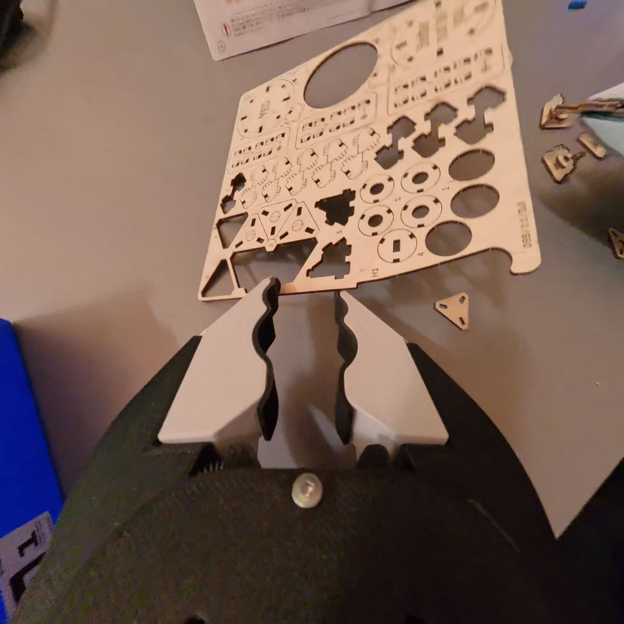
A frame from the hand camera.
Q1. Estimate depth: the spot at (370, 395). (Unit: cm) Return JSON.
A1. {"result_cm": 7}

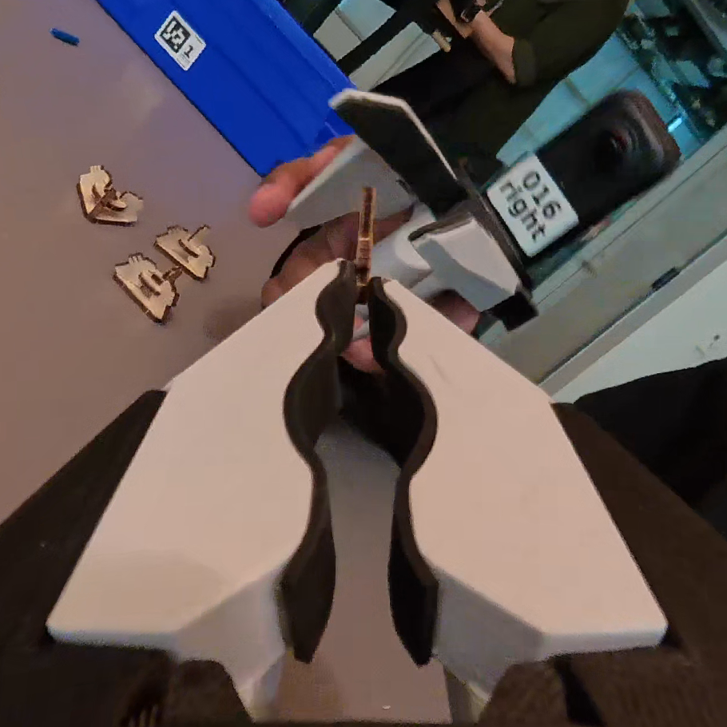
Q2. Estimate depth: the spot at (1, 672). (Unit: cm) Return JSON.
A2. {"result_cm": 6}

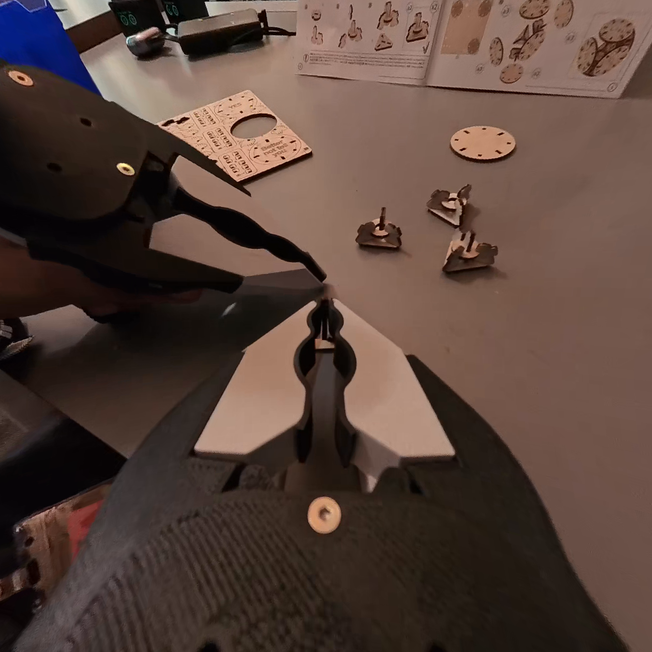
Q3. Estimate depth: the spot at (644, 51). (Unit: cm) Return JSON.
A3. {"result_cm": 24}

